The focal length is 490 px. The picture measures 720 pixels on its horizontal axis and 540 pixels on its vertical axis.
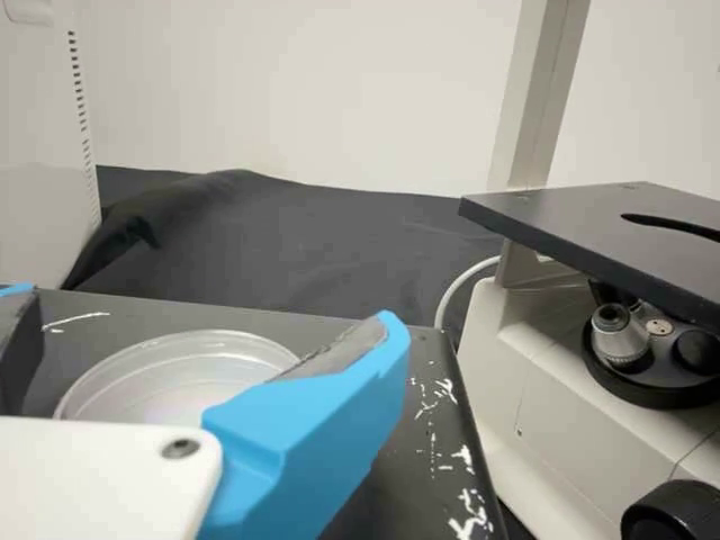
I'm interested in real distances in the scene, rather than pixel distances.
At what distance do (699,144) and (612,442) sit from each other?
947mm

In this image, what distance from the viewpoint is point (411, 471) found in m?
0.172

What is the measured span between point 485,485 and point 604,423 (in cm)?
12.6

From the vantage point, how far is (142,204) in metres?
0.677

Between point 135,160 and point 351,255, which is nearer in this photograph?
point 351,255

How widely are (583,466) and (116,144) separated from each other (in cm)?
111.6

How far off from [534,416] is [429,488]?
0.165 meters

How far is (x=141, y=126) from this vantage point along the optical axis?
106.9 centimetres

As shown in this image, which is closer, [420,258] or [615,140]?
[420,258]

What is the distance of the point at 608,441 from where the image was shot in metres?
0.261

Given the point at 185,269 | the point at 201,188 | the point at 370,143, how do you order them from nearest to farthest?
the point at 185,269 < the point at 201,188 < the point at 370,143

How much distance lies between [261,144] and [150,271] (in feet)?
1.850

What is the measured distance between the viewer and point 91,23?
3.258 ft

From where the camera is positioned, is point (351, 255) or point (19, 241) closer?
point (19, 241)

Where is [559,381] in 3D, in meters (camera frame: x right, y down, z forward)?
(0.115, 0.066, 0.287)

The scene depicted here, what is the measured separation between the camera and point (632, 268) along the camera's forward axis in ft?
0.678

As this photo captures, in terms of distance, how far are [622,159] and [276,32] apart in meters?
0.737

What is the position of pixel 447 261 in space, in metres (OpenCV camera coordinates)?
(0.123, -0.010, 0.696)

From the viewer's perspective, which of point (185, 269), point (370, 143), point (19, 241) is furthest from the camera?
point (370, 143)

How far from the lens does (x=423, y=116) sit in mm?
1019

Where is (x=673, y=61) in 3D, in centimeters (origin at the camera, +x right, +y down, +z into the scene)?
(57.9, -38.5, 91.9)

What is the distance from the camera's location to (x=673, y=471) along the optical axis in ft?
0.763

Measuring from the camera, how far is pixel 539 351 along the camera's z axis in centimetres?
30.9
